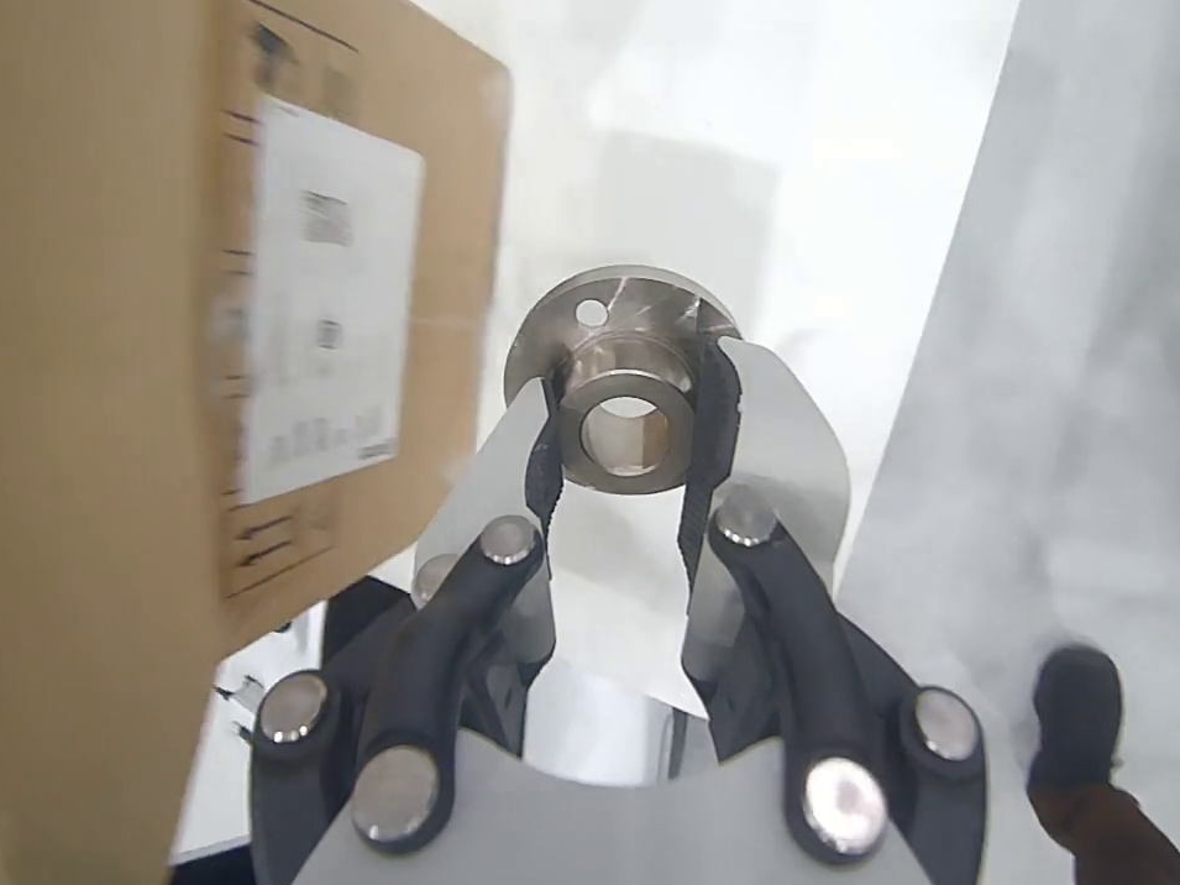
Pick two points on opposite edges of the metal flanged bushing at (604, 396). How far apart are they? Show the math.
True size ≈ 5.2 cm
Endpoints: (573, 479), (653, 268)
Size in pixels = sqrt((653 - 573)^2 + (479 - 268)^2) = 226 px
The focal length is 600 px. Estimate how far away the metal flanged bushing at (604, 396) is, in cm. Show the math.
Depth = focal length * true size / size in pixels = 600 * 5.2 / 226 = 13.8 cm
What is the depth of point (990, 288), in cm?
73.4
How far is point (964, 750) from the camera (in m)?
0.065
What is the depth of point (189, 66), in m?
0.143
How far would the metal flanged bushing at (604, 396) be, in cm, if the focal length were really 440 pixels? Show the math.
Depth = focal length * true size / size in pixels = 440 * 5.2 / 226 = 10.1 cm
